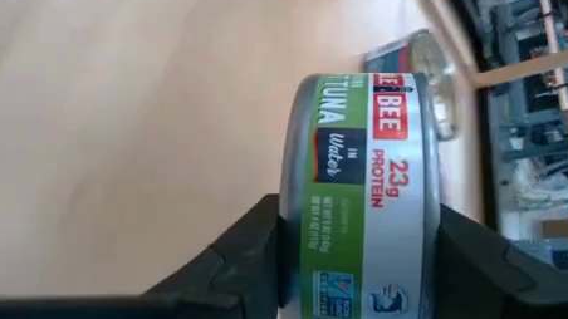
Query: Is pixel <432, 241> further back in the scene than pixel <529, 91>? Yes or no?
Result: no
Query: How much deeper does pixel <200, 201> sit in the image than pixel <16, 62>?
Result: By about 0.044 metres.
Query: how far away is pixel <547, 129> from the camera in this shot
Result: Looks like 3.009 metres.
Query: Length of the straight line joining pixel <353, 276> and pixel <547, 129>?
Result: Looks like 3.554 metres.
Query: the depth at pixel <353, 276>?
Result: I'd estimate 0.085 metres.
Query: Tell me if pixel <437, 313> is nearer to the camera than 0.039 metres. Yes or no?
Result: no
